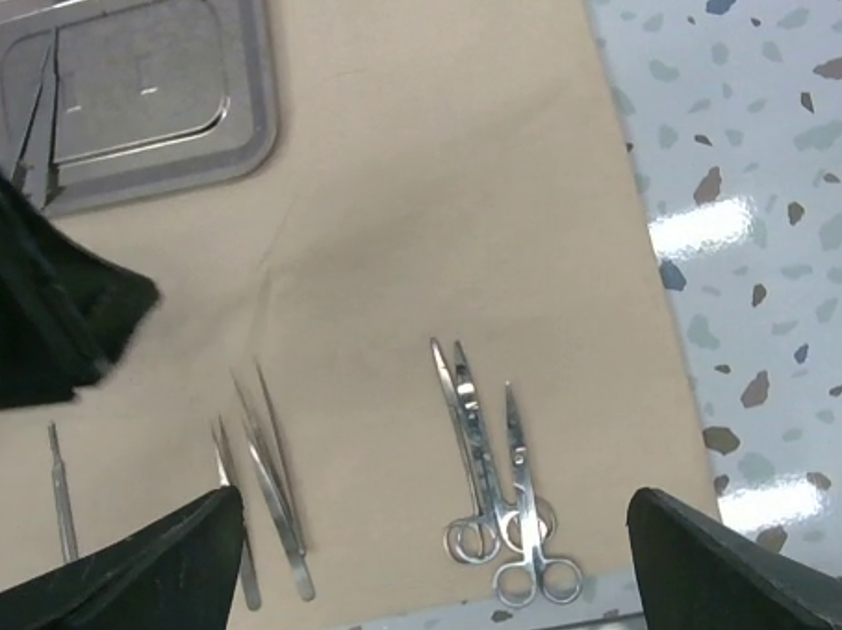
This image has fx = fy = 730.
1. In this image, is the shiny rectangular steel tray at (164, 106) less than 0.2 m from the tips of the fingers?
No
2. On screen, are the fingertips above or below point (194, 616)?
Above
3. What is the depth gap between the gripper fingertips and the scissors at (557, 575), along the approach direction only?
0.13 m
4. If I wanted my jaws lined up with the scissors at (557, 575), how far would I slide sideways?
Right 0.07 m
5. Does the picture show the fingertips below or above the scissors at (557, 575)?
Above
